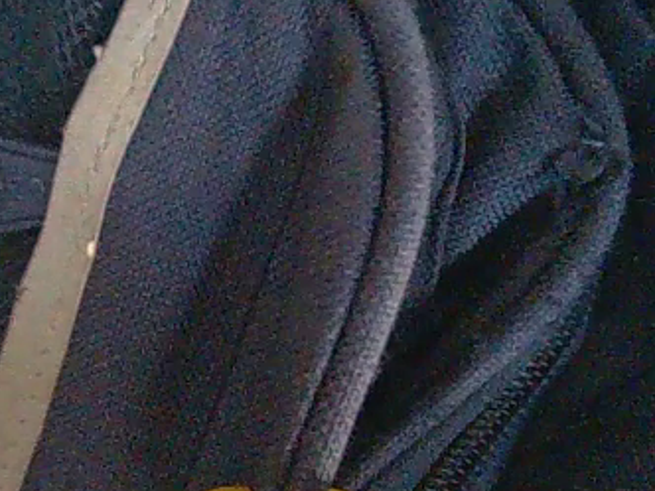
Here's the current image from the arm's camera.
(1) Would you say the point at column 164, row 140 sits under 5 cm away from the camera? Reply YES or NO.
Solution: NO
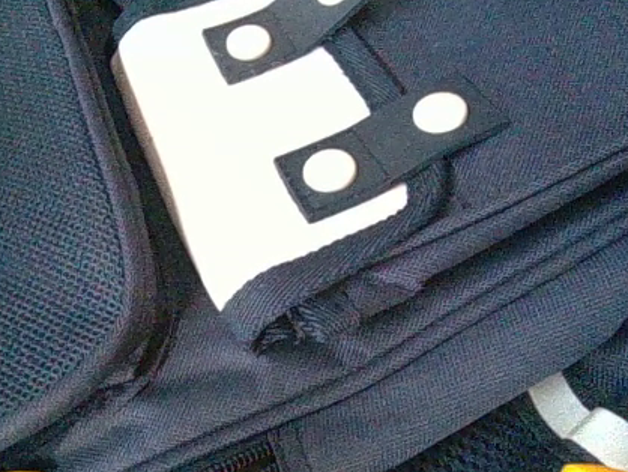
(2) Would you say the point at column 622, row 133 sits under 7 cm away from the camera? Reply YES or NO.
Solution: NO
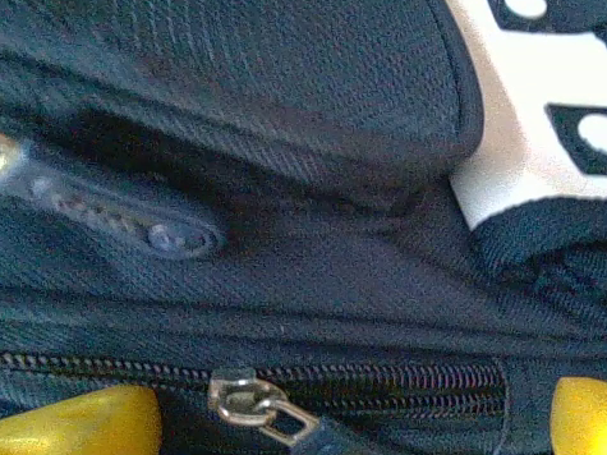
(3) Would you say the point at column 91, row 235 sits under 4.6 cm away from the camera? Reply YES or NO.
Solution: NO
